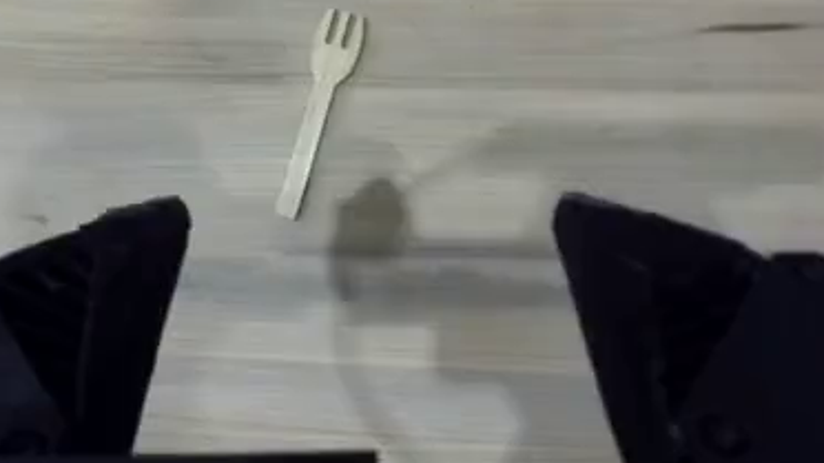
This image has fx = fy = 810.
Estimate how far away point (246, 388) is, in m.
0.426
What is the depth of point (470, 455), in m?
0.414
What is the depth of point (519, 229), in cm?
41.5
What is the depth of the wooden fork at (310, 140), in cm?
42.4
